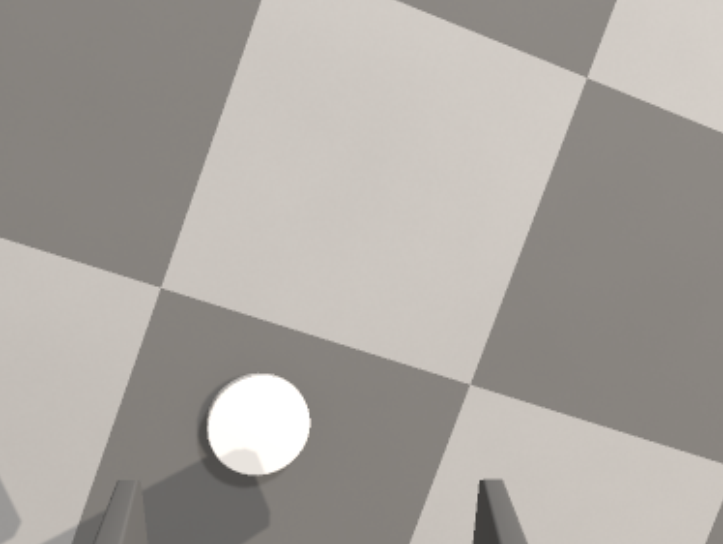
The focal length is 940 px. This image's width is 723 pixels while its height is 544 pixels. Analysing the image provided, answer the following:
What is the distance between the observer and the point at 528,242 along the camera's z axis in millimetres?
172

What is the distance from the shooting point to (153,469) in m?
0.164

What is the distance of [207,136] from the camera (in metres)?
0.155

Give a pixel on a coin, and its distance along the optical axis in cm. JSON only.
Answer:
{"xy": [258, 424], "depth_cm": 16.5}

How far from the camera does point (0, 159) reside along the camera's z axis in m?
0.148

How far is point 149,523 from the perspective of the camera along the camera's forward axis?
0.166 metres

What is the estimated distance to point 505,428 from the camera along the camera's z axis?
0.584ft

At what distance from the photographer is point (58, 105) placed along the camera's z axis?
0.148 meters

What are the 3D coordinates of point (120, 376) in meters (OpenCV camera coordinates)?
(-0.041, 0.018, 0.159)

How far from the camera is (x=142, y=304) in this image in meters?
0.158

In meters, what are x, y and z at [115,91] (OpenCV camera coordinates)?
(-0.040, -0.029, 0.150)
